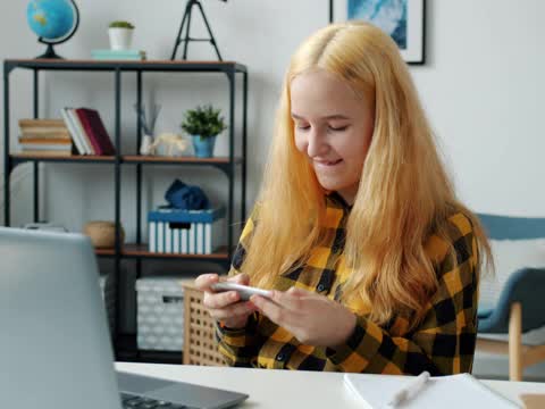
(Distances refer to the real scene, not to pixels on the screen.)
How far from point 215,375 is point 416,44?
9.81 ft

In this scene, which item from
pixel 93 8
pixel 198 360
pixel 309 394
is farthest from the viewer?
pixel 93 8

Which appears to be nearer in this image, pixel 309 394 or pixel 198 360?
pixel 309 394

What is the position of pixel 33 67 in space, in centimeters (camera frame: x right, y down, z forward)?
(-109, -63, 421)

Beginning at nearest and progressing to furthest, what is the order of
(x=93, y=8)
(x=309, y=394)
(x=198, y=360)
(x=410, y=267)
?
(x=309, y=394) < (x=410, y=267) < (x=198, y=360) < (x=93, y=8)

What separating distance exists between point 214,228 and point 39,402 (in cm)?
311

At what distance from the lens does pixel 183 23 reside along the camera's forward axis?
4.17 m

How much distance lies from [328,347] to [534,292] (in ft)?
7.39

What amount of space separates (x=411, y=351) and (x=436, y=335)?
0.17 feet

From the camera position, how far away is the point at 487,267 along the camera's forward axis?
1.70 metres

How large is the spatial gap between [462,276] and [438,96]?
8.97 feet

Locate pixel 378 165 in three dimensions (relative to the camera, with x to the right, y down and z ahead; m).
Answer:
(0.18, -0.07, 1.59)

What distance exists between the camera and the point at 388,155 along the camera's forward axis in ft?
5.22

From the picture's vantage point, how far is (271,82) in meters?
4.27

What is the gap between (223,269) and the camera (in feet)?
14.1

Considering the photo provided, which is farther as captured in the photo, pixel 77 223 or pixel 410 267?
pixel 77 223

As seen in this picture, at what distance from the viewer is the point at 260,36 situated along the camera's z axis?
4.27m

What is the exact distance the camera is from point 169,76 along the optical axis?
4348 millimetres

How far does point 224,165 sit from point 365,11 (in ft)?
3.14

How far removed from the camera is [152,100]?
4.36 meters

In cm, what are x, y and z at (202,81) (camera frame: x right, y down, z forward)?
(-33, -58, 433)

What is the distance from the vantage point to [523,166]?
415 cm

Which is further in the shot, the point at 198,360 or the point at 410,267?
the point at 198,360
